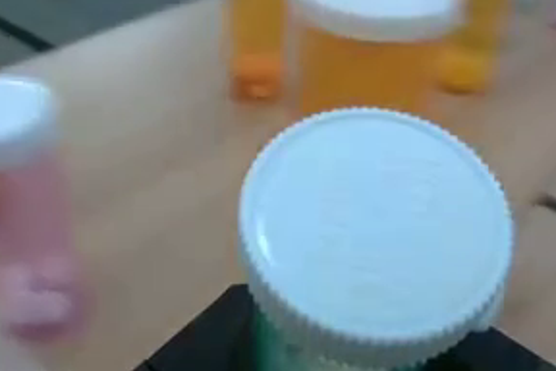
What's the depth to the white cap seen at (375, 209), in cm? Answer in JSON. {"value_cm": 7}
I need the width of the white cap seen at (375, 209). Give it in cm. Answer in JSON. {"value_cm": 3}
